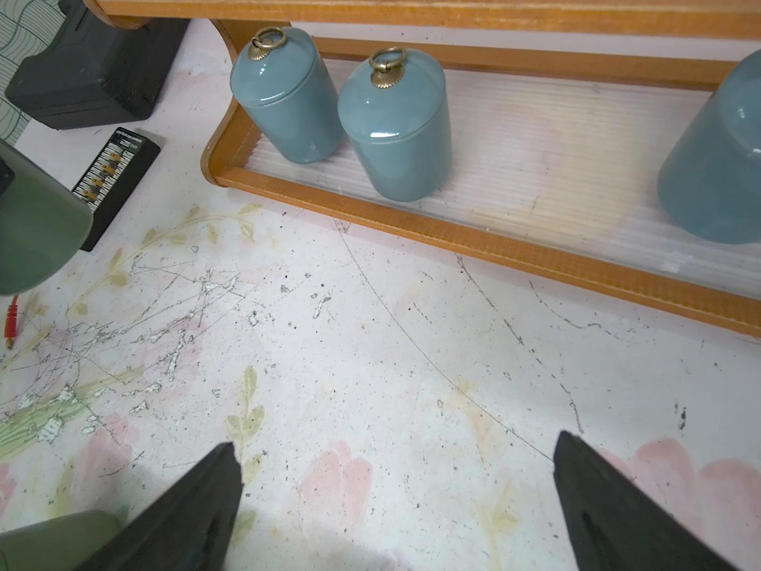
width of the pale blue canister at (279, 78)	7.2 centimeters
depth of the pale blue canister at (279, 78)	24.5 centimeters
